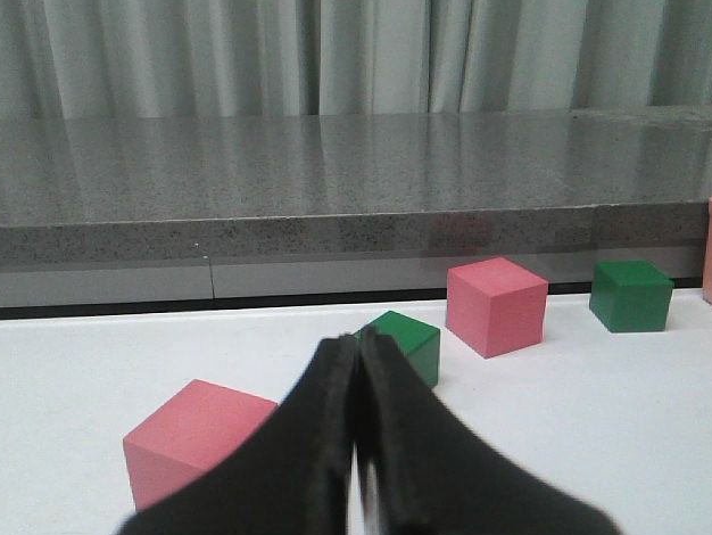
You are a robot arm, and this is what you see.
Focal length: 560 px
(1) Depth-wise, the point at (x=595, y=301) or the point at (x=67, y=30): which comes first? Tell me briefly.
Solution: Pretty sure it's the point at (x=595, y=301).
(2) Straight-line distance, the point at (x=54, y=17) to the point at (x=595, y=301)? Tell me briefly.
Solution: I'd say 103.7 cm.
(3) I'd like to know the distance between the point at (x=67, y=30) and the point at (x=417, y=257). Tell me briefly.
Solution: ~87.7 cm
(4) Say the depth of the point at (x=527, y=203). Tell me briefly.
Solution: I'd estimate 55.0 cm.
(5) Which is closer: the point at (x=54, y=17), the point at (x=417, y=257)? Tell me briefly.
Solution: I'd say the point at (x=417, y=257).
